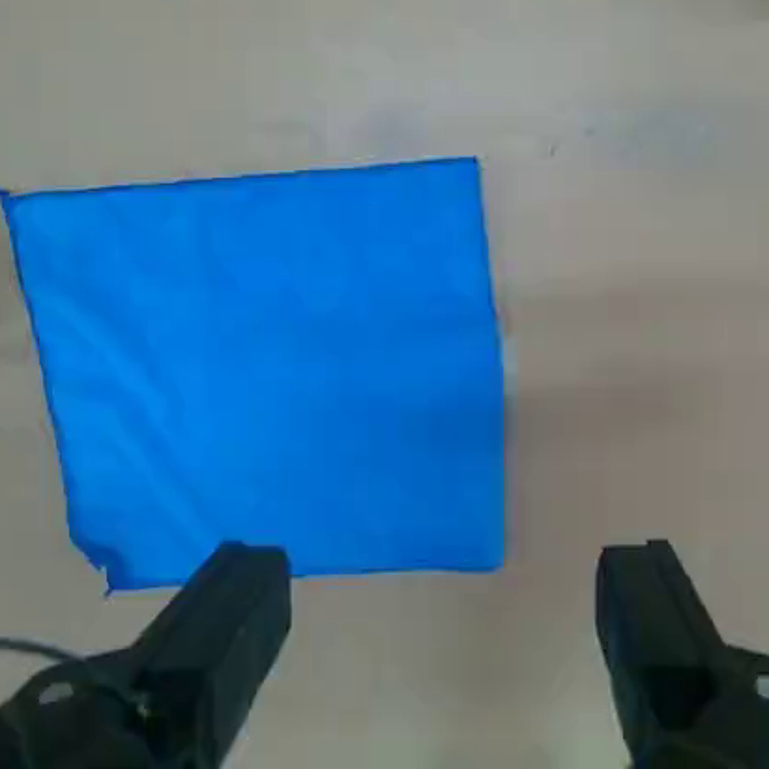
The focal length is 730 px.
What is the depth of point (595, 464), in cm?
62.7
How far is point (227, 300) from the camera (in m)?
0.591
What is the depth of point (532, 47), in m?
0.563
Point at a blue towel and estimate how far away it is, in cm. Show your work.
Pixel: (270, 348)
Opposite edges: (48, 396), (501, 362)
Size in pixels = sqrt((501 - 48)^2 + (396 - 362)^2) = 454 px
True size ≈ 38.3 cm
Depth = focal length * true size / size in pixels = 730 * 38.3 / 454 = 61.6 cm
